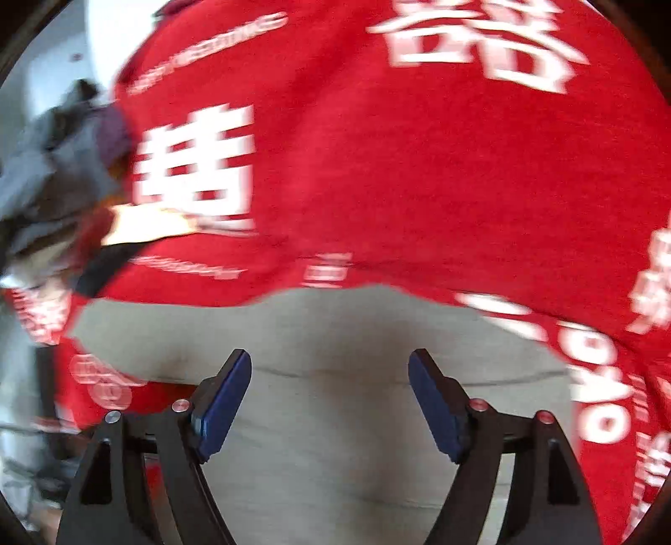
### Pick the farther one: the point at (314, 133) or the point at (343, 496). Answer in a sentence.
The point at (314, 133) is further.

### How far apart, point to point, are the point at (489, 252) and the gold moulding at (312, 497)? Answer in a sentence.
I can't spot any gold moulding.

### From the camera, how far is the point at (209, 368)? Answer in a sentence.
I'd say 26.8 centimeters.

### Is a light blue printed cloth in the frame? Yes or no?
no

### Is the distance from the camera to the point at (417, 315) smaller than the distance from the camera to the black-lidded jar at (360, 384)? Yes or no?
I'd need a view that shows the black-lidded jar, and this one doesn't.

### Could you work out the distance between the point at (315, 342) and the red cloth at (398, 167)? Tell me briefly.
About 22.2 centimeters.

